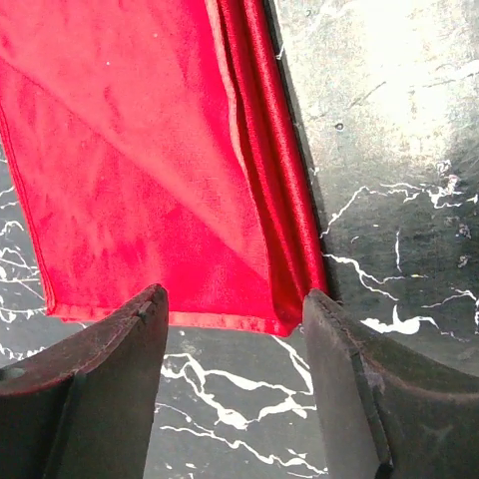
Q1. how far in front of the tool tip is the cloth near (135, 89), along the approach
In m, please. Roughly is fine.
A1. That'd be 0.13 metres.

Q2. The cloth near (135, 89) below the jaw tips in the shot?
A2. No.

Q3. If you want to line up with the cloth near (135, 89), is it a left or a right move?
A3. Left, as far as I can tell.

